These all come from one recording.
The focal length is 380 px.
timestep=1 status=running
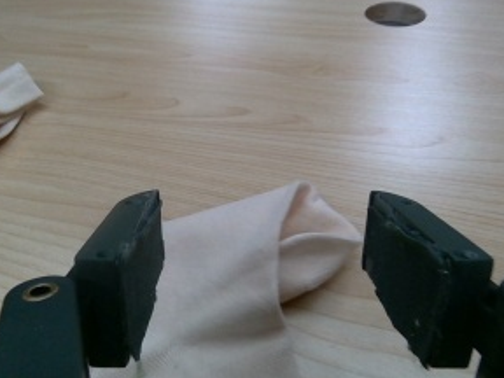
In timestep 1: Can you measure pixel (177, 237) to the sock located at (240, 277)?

0.04 metres.

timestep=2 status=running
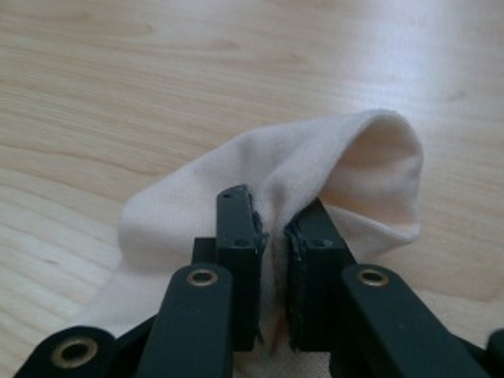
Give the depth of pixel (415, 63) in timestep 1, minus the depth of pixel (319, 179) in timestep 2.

0.19 metres.

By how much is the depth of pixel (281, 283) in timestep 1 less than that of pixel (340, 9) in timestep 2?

0.08 metres.

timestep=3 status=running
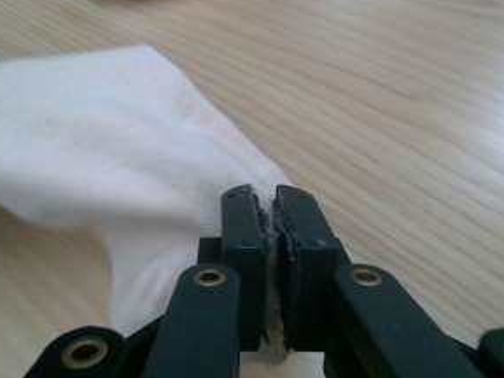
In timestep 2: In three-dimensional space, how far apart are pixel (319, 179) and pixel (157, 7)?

0.19 metres.

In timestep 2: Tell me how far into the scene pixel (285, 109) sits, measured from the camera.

0.18 metres.

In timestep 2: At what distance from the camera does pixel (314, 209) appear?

0.09 metres.

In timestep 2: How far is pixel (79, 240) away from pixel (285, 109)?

0.11 metres.

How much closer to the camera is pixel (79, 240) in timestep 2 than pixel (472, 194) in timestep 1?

0.06 metres.

